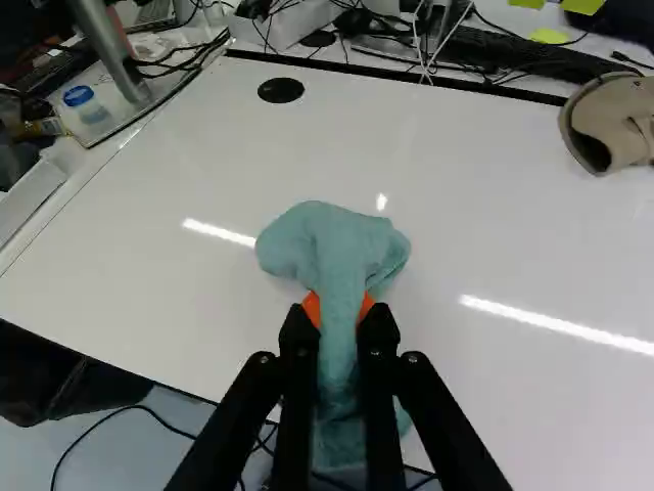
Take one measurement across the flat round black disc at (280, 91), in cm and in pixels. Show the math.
Real span ≈ 8.8 cm
Edge pixels: (258, 91), (304, 91)
Span in pixels = 304 − 258 = 46 px
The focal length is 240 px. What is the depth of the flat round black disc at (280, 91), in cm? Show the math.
Depth = focal length × real span ÷ span in pixels = 240 × 8.8 ÷ 46 = 45.9 cm
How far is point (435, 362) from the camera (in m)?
0.237
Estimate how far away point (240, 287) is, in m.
0.274
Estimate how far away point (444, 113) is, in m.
0.433
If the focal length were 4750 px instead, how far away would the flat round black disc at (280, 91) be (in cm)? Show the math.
Depth = focal length × real span ÷ span in pixels = 4750 × 8.8 ÷ 46 = 908.7 cm
